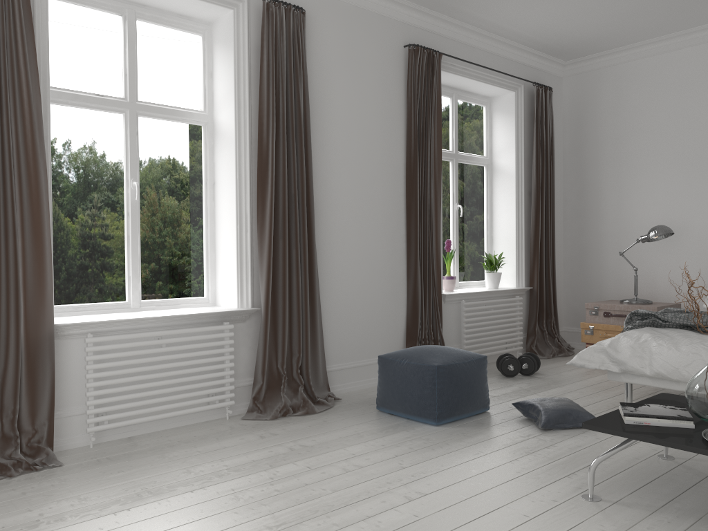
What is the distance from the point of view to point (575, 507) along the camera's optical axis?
245 centimetres

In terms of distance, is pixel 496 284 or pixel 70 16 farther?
pixel 496 284

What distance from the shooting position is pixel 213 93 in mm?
4174

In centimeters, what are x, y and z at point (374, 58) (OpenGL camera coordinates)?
(16, 160, -474)

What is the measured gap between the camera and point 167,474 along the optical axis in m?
2.87

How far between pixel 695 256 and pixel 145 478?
5061 mm

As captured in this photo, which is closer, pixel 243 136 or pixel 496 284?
pixel 243 136

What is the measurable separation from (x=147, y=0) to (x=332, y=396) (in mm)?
2823

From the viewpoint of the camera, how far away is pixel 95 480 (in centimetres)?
281

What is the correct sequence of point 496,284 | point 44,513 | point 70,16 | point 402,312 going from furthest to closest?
point 496,284, point 402,312, point 70,16, point 44,513

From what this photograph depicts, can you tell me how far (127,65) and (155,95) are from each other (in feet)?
0.81

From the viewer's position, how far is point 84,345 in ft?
10.9

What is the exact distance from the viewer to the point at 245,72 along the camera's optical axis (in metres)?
3.99

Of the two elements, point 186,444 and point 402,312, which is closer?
point 186,444

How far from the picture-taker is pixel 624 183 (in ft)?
20.0

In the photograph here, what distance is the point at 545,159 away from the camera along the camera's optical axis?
6.17 meters

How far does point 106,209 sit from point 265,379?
146 centimetres

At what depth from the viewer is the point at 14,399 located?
9.74 ft

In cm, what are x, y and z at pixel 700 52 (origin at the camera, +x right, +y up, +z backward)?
(313, 193, -555)

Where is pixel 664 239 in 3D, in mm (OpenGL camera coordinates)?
(2942, 246, -5817)

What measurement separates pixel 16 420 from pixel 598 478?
2.76 meters

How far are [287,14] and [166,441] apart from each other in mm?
2796

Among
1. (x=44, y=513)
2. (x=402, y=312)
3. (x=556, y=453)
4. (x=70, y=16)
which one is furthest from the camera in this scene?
(x=402, y=312)
